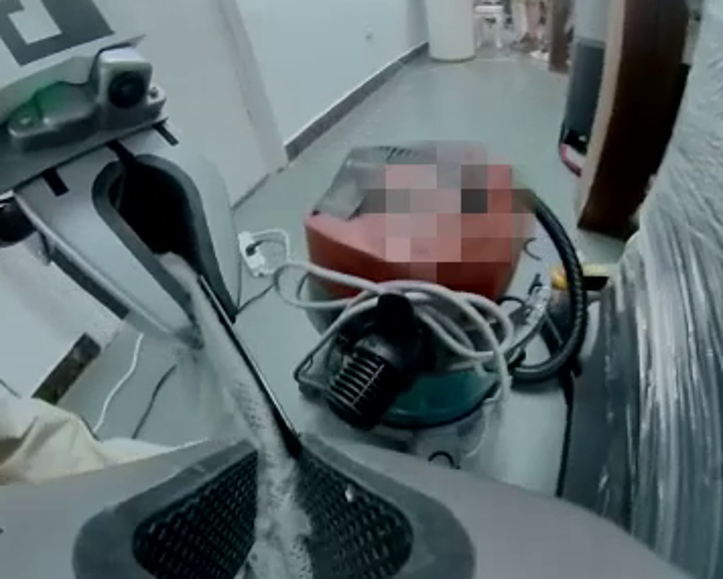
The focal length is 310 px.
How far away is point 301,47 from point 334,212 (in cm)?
149.0

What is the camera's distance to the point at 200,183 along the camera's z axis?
0.436ft

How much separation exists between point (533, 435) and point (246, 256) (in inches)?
34.13

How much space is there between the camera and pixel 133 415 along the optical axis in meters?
0.579

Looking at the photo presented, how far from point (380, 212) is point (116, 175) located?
0.740 feet

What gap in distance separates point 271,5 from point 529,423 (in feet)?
5.555

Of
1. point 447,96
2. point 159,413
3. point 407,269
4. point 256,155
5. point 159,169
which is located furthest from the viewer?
point 447,96

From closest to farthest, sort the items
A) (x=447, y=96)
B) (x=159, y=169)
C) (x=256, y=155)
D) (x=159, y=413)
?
1. (x=159, y=169)
2. (x=159, y=413)
3. (x=256, y=155)
4. (x=447, y=96)

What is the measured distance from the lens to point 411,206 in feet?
0.947

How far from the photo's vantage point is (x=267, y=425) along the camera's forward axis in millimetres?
104

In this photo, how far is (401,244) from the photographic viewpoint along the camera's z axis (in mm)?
267

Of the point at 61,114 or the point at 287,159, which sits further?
the point at 287,159

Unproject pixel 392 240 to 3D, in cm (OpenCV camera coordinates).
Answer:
(2.8, -4.2, 27.1)

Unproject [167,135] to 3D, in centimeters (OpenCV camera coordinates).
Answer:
(-9.8, -8.3, 12.9)

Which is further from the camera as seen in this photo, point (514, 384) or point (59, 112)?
point (514, 384)

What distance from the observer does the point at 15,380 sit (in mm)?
483

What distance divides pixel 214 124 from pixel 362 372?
113.9cm

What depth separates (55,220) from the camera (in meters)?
0.078

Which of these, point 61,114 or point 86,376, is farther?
point 86,376

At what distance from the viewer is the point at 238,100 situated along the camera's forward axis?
40.25 inches

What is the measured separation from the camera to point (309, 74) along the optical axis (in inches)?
54.22

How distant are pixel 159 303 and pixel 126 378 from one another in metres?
0.798

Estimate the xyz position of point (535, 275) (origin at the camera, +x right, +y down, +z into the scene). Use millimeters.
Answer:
(194, -15, 337)
